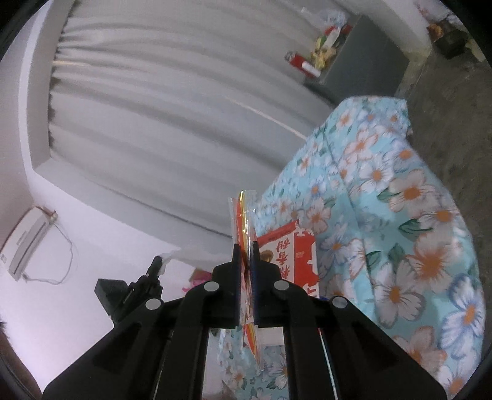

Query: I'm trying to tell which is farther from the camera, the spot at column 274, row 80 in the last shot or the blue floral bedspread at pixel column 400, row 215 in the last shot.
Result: The spot at column 274, row 80 in the last shot
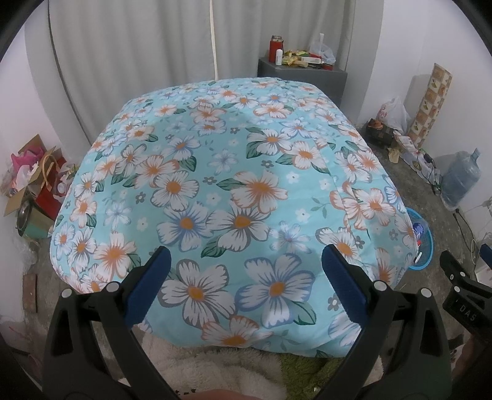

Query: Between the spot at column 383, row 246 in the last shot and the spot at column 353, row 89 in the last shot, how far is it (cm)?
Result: 140.0 cm
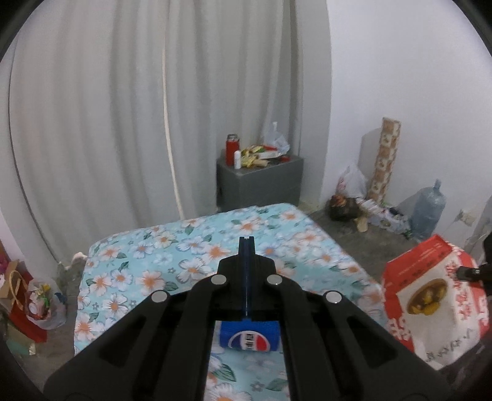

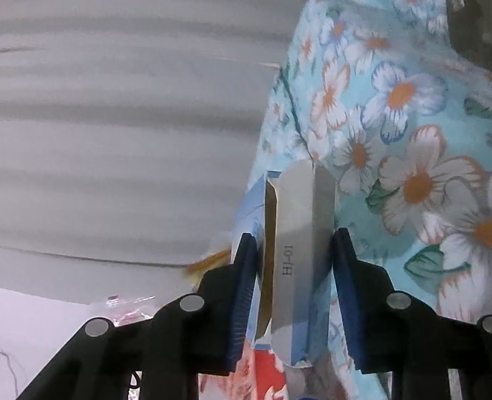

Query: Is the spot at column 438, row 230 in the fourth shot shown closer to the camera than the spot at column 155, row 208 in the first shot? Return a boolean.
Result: True
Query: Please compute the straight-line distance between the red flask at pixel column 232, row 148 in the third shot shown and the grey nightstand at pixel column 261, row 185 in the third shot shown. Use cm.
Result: 28.4 cm
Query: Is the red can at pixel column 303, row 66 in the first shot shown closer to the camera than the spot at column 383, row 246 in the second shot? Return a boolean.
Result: False
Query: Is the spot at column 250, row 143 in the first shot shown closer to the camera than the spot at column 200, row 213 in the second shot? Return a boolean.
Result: False
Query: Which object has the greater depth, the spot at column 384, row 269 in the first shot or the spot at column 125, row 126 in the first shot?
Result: The spot at column 125, row 126 in the first shot
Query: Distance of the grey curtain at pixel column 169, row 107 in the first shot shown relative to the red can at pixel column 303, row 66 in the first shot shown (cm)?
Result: 83.5 cm
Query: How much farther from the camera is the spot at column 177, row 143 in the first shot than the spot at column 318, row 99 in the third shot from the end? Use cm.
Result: 75.1 cm
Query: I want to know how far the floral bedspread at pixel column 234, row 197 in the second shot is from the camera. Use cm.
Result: 22.9 cm
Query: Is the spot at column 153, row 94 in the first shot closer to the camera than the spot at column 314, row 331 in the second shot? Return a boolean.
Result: False
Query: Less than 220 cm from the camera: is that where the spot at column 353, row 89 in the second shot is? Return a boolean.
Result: True
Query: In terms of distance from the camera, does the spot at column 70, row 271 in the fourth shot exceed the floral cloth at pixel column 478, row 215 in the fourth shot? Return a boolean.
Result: True
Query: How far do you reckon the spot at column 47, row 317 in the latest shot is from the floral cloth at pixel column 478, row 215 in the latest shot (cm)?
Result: 182.1 cm
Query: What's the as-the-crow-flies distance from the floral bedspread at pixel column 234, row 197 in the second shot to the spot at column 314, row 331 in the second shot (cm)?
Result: 17.3 cm
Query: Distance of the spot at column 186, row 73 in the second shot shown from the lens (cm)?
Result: 94.9 cm
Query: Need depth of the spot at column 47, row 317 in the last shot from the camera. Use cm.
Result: 137.8 cm
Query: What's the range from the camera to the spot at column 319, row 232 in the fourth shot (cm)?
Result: 10.9 cm
